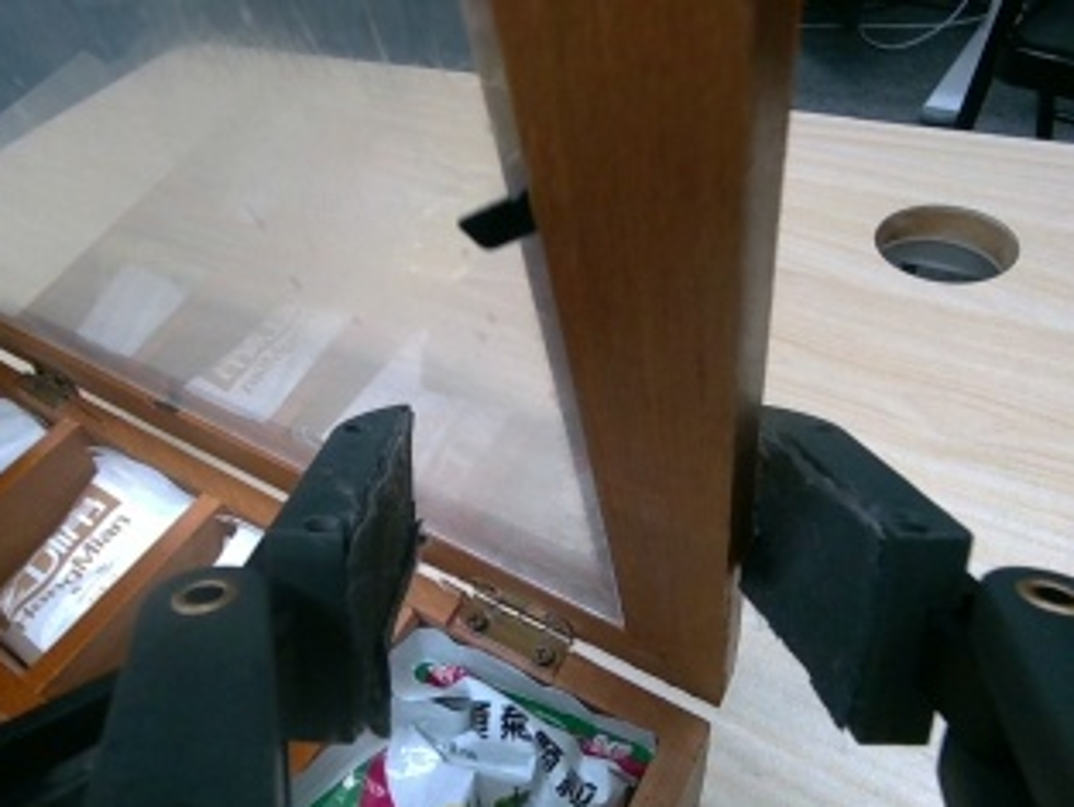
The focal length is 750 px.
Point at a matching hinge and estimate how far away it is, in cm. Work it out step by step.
Position in the image: (533, 633)
Endpoints: (461, 599), (565, 651)
Apparent span = sqrt((565 - 461)^2 + (651 - 599)^2) = 116 px
Physical span ≈ 2.5 cm
Depth = focal length * physical span / apparent span = 750 * 2.5 / 116 = 16.2 cm
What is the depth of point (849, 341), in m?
0.261
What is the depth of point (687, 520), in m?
0.082
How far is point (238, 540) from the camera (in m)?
0.186
